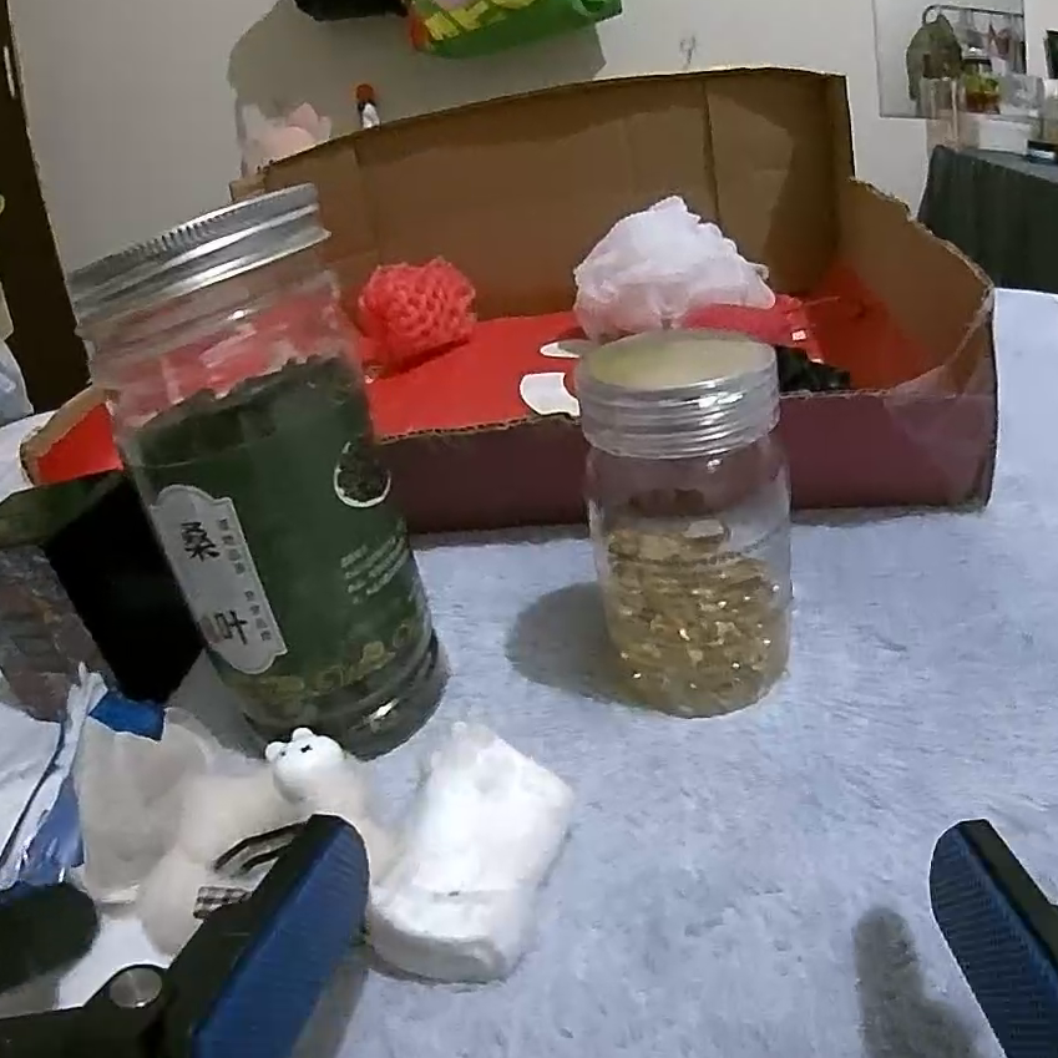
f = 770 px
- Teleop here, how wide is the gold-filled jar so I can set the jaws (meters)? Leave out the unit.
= 0.041
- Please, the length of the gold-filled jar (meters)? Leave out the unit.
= 0.084
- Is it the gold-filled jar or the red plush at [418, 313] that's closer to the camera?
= gold-filled jar
